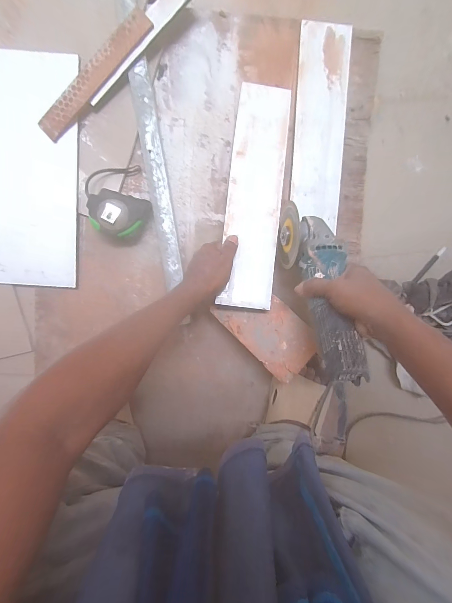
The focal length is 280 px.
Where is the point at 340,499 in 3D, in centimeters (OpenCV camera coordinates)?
(9.8, 17.0, 23.7)

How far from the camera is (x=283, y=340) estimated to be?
464mm

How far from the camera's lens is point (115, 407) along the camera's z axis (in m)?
0.28

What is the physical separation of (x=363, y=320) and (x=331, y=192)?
290 mm

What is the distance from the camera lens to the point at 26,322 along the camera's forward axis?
51.8cm

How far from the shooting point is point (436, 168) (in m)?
0.53

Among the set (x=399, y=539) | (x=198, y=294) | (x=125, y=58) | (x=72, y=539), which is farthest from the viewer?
(x=125, y=58)

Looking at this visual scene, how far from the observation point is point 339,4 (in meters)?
0.53

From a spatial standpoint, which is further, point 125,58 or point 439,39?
point 439,39

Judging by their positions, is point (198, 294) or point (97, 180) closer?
point (198, 294)

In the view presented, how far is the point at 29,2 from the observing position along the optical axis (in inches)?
19.41

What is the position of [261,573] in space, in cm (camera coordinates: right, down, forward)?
(2.4, 18.0, 18.3)

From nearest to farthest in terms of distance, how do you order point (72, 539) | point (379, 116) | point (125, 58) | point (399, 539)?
point (399, 539) → point (72, 539) → point (125, 58) → point (379, 116)

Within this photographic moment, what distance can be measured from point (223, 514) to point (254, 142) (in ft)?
1.68

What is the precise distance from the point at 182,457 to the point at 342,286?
1.507ft

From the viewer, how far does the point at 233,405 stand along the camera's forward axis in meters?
0.55

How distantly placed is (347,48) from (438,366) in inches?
21.79

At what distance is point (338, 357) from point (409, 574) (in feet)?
0.65

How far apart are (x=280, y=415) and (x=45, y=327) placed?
466 millimetres

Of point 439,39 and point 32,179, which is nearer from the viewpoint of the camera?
point 32,179

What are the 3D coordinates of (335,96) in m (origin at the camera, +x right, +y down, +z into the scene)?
(0.197, -0.368, 0.496)

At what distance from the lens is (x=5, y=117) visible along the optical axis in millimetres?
462

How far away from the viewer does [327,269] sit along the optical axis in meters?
0.38
